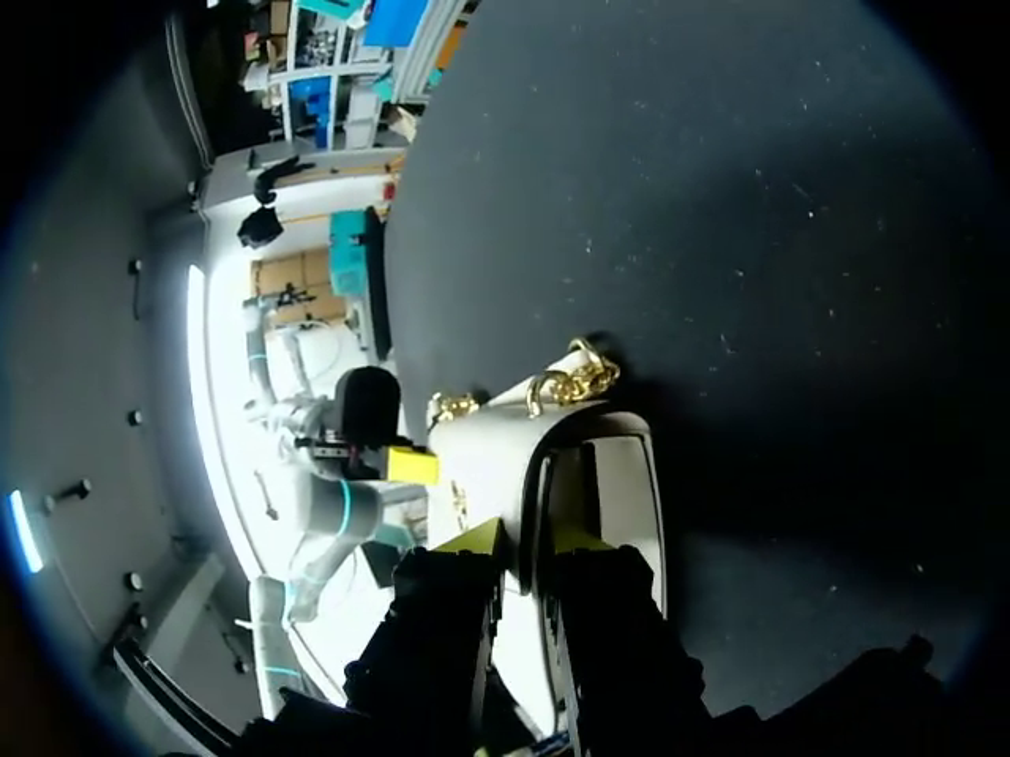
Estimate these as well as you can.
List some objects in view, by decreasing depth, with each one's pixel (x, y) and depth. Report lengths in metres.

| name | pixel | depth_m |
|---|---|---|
| cardboard box | [308, 272] | 2.609 |
| teal storage box | [347, 251] | 1.193 |

